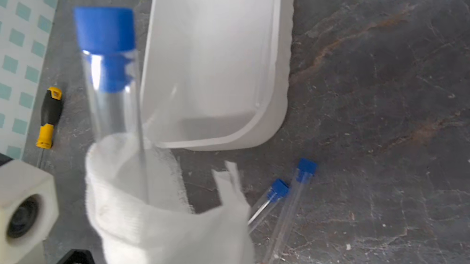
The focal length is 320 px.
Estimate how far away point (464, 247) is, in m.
0.23
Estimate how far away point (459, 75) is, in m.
0.24
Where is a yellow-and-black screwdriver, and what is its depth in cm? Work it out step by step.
Pixel: (50, 112)
Endpoints: (37, 158), (57, 88)
Size in pixels = √((57 - 37)² + (158 - 88)²) = 73 px
Real size ≈ 13.5 cm
Distance from the camera = focal length · real size / size in pixels = 320 · 13.5 / 73 = 59.2 cm
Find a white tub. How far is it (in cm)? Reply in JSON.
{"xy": [216, 64], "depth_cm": 38.9}
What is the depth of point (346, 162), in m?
0.28
